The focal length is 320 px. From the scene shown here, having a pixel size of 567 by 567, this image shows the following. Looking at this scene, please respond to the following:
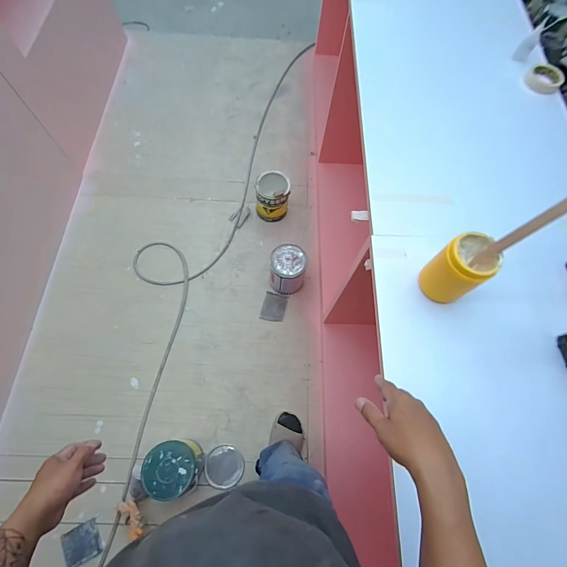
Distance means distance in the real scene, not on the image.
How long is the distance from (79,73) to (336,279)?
1.711 m

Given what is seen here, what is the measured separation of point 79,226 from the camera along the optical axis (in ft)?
5.151

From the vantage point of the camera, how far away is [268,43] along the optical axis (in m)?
2.205

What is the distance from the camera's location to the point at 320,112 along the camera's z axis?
1.879 meters

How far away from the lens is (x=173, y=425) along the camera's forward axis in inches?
50.80

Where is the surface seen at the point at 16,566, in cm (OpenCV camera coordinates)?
(-32.5, 34.4, 39.3)

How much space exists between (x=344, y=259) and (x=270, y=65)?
1.464m

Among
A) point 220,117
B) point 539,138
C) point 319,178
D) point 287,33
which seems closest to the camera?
point 539,138

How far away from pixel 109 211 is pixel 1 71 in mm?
627

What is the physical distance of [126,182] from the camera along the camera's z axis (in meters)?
1.712

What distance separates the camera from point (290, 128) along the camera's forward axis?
189.5cm

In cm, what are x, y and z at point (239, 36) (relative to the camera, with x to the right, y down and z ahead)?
(-31.1, -174.7, 228.1)

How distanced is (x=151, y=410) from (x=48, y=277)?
0.798 meters

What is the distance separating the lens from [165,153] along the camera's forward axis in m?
1.806

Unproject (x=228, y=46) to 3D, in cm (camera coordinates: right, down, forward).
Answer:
(-37.3, -161.7, 219.7)

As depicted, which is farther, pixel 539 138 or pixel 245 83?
pixel 245 83

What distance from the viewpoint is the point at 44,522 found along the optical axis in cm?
45.6

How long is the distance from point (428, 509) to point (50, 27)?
7.230ft

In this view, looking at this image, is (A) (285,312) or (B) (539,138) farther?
(A) (285,312)

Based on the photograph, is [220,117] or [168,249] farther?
[220,117]

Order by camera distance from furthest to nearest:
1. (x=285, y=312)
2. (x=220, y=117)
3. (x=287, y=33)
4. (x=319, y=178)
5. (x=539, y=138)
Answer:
(x=287, y=33)
(x=220, y=117)
(x=319, y=178)
(x=285, y=312)
(x=539, y=138)

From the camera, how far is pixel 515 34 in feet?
3.241

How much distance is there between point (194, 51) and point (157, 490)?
246.4 cm
